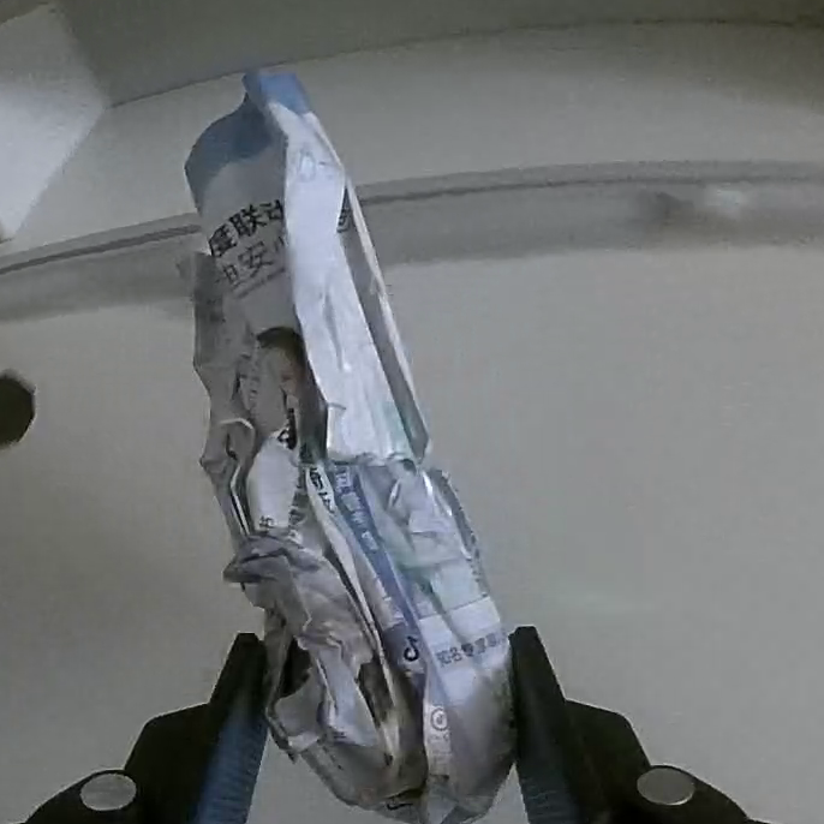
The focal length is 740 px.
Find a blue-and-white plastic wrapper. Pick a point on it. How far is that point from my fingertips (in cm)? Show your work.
Where the fingertips would meet: at (385, 671), depth ≈ 12.9 cm
Blue-and-white plastic wrapper: at (358, 553), depth ≈ 10.2 cm
Forward = object depth - fingertip depth = 10.2 - 12.9 = -2.7 cm
Right of the fingertips ≈ -0.4 cm
Down from the fingertips ≈ -2.5 cm
Total distance = sqrt(forward^2 + right^2 + down^2) = sqrt((-2.7)^2 + (-0.4)^2 + (-2.5)^2) = 3.7 cm
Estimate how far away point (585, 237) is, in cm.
23.0
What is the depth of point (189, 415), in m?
0.22
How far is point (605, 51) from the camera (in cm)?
31.3
